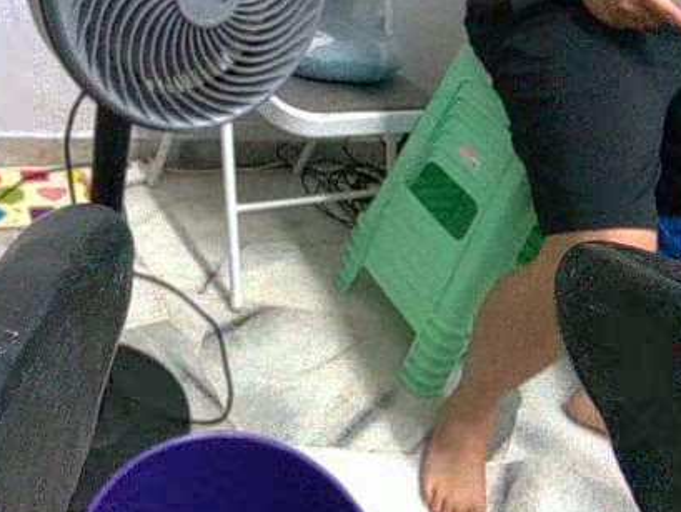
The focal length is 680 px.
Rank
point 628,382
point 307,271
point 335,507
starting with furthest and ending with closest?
point 307,271, point 335,507, point 628,382

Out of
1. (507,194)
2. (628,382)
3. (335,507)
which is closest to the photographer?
(628,382)

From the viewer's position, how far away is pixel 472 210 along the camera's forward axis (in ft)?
3.574

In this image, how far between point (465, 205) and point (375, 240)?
20.5cm

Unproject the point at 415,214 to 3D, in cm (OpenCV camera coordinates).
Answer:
(12.6, -7.2, 116.4)

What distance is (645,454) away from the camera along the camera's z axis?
8.5 cm

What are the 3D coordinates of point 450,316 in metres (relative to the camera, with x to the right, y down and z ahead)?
(0.173, 0.095, 1.104)

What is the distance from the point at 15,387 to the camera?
61mm

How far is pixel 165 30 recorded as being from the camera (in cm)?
53.9

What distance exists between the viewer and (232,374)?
1067 millimetres

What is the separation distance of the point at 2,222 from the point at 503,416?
0.923m

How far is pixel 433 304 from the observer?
44.87 inches

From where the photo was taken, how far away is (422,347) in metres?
1.142

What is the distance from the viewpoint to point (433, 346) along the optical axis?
3.698ft

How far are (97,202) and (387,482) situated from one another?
58.4cm

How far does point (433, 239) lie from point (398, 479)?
37.8 cm

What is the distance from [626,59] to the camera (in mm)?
839

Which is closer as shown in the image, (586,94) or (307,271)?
(586,94)

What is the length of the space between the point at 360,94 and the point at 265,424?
0.572 metres

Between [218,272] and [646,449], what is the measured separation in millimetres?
1180

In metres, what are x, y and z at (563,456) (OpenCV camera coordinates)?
(0.370, 0.332, 1.174)

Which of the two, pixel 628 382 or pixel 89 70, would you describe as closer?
pixel 628 382

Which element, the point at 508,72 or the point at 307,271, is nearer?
the point at 508,72
